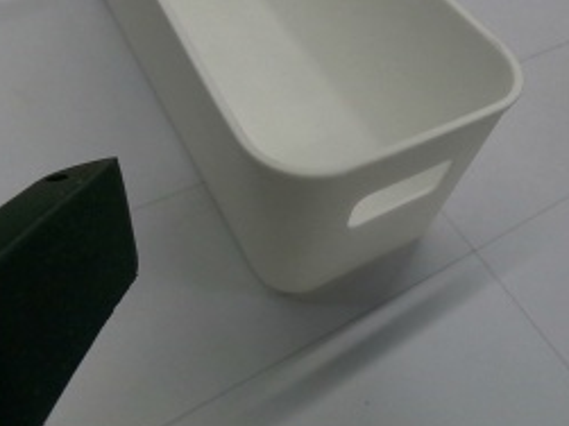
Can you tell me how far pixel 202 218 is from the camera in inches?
9.11

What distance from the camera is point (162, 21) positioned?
0.556 ft

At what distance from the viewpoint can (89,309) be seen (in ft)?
0.26

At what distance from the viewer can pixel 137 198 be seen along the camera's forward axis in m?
0.24

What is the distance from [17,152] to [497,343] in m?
0.24

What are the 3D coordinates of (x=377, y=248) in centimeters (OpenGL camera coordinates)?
(3.9, -1.5, -20.4)

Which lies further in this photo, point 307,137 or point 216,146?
point 307,137

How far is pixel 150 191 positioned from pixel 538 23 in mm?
279

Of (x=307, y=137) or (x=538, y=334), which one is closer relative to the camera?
(x=538, y=334)

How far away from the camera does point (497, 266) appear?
0.721 ft

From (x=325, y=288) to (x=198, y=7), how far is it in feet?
0.66

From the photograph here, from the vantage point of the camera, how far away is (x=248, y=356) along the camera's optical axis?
19.7 centimetres

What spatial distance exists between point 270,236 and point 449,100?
0.297 feet

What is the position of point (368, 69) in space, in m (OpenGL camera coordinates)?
(0.041, 0.070, -0.235)

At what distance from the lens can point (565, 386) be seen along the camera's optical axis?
190 mm

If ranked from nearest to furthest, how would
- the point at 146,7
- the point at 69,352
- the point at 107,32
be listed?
1. the point at 69,352
2. the point at 146,7
3. the point at 107,32

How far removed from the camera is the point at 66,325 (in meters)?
0.07

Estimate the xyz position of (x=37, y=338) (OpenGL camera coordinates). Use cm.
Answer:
(-3.2, -1.7, -6.9)

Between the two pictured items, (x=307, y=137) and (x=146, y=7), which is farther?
(x=307, y=137)

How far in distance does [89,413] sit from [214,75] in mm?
179

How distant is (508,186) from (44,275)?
0.758ft

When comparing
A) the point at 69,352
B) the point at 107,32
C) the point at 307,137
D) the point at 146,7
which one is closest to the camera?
the point at 69,352

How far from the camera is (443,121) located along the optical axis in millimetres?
198
